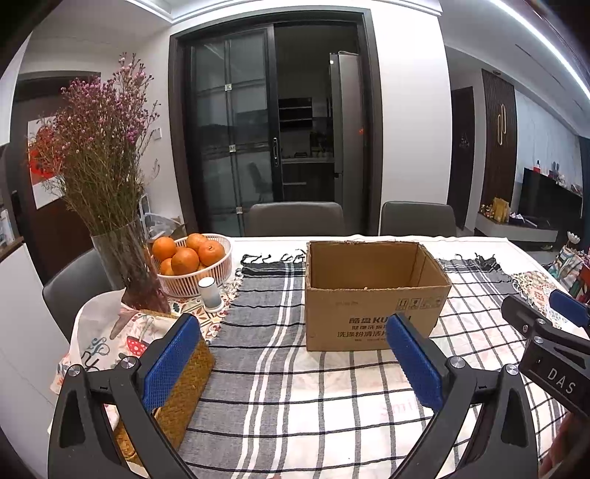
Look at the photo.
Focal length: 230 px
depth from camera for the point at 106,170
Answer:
Roughly 27.8 centimetres.
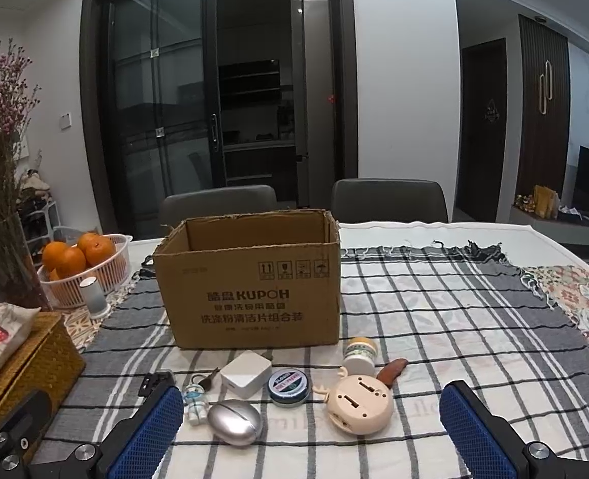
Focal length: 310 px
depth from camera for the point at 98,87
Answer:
Roughly 147.8 centimetres.
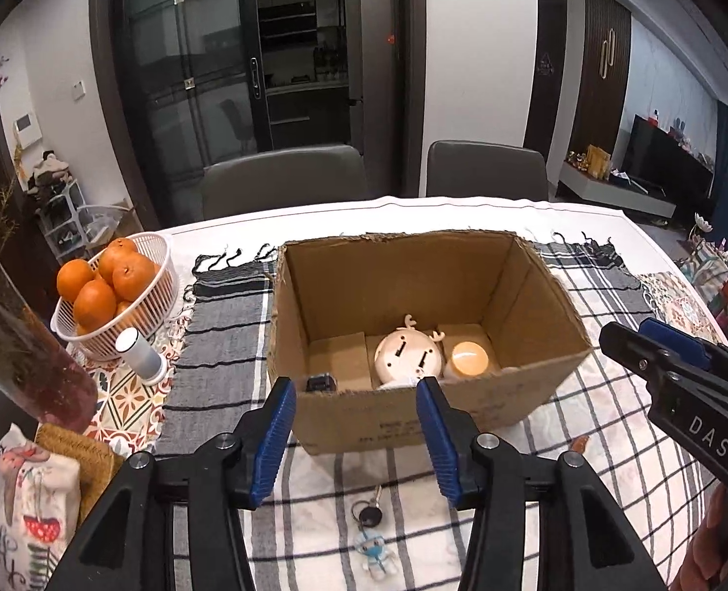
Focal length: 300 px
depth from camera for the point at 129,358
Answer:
Roughly 27.7 centimetres.
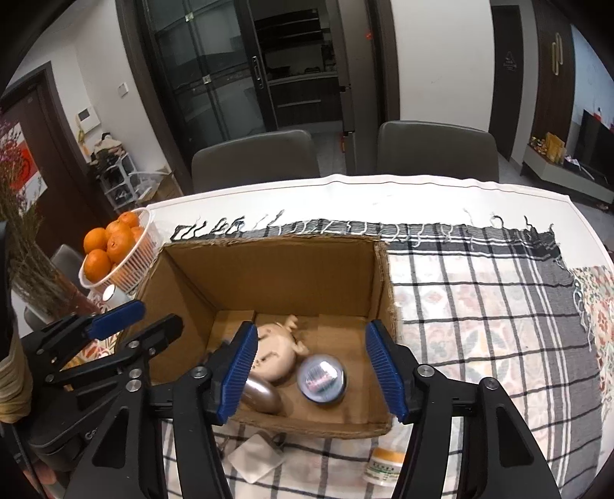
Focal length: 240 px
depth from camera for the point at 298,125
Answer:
Roughly 288.3 centimetres.
